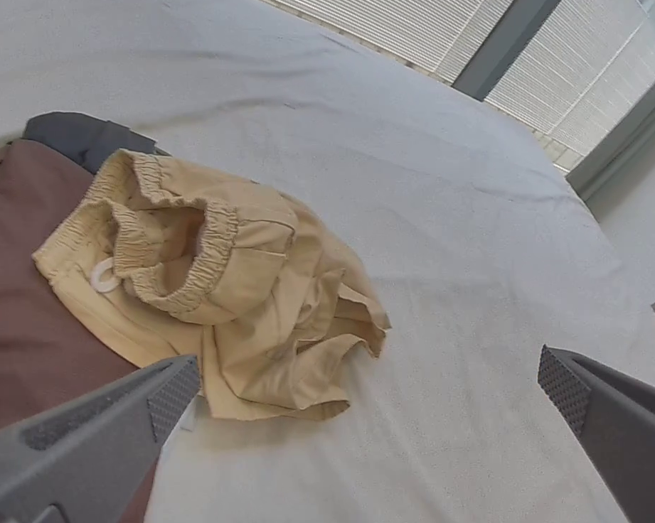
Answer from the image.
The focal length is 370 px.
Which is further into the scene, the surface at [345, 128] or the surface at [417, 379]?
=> The surface at [345, 128]
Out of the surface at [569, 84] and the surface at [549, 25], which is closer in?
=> The surface at [549, 25]
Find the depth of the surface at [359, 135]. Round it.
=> ~0.72 m
